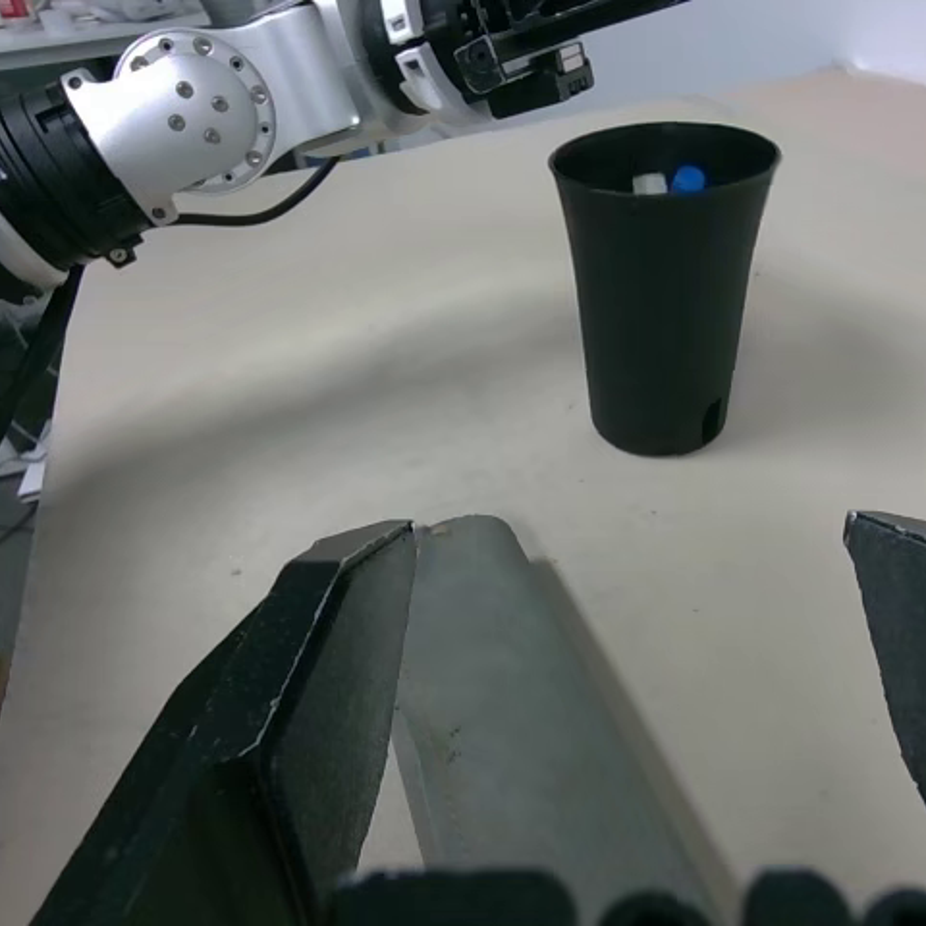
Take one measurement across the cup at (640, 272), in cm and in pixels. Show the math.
Actual size ≈ 12.4 cm
Edge pixels: (605, 438), (672, 123)
Size in pixels = √((672 − 605)² + (438 − 123)²) = 322 px
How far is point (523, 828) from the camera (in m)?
0.18
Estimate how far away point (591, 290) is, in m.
0.27
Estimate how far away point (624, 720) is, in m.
0.22
